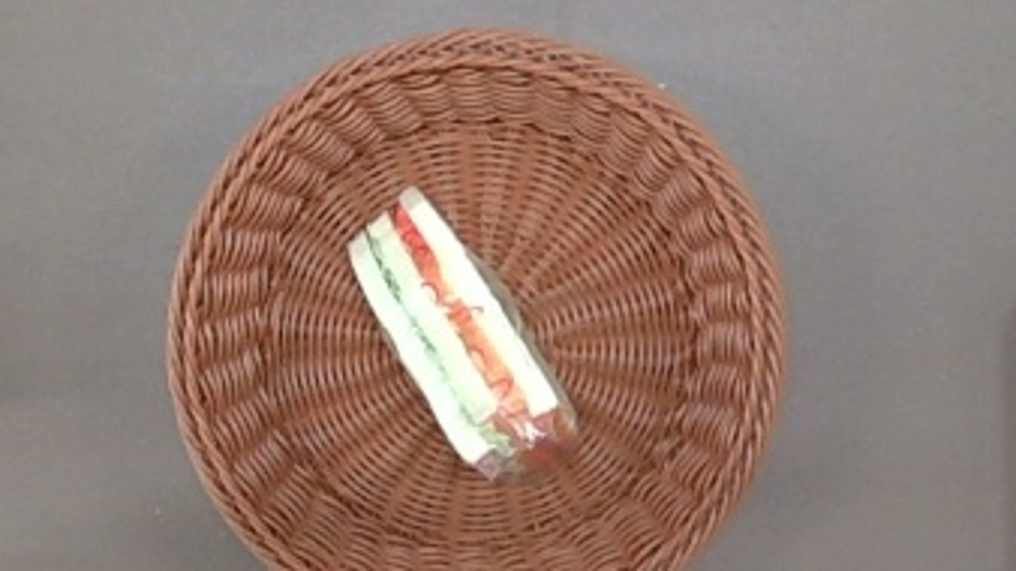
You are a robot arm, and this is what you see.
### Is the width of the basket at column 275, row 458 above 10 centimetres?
yes

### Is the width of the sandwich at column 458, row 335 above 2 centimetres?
yes

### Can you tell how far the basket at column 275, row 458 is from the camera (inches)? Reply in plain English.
Relative to the camera, the basket at column 275, row 458 sits at a depth of 23.5 inches.

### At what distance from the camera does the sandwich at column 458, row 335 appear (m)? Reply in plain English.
In this image, the depth of the sandwich at column 458, row 335 is roughly 0.508 metres.

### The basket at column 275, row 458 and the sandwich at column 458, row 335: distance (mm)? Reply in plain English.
The actual distance between the basket at column 275, row 458 and the sandwich at column 458, row 335 is close to 142 millimetres.

